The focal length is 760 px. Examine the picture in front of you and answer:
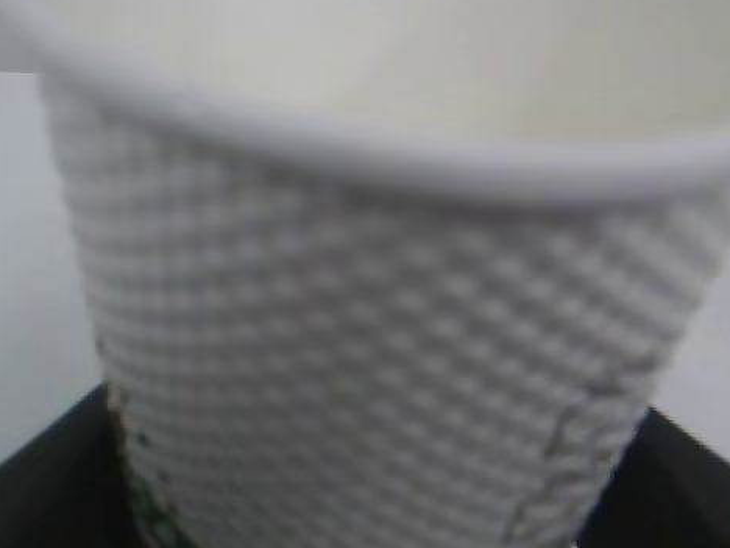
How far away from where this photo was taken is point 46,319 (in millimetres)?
184

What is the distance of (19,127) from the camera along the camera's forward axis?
0.775ft

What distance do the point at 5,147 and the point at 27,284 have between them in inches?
2.38

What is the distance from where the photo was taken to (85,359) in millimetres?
178

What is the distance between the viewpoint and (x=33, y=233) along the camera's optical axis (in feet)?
0.67

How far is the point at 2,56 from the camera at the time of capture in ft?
0.91

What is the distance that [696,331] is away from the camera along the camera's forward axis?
0.23 metres

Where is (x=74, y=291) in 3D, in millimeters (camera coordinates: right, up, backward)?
(-73, -4, -193)

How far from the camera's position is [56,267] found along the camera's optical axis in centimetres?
19.7

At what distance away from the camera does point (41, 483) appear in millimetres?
81

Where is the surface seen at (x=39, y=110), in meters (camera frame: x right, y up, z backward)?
(-0.106, 0.053, -0.245)

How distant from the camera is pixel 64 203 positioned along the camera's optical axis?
21.2 cm

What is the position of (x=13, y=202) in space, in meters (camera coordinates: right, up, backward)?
(-0.098, 0.020, -0.211)

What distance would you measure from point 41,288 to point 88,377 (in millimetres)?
31
